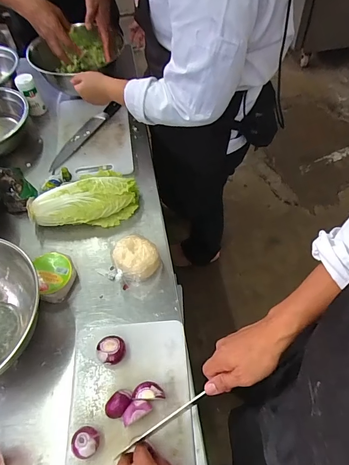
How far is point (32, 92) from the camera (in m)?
0.966
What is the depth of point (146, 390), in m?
0.538
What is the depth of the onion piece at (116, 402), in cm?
54.7
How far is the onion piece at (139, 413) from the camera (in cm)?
53.4
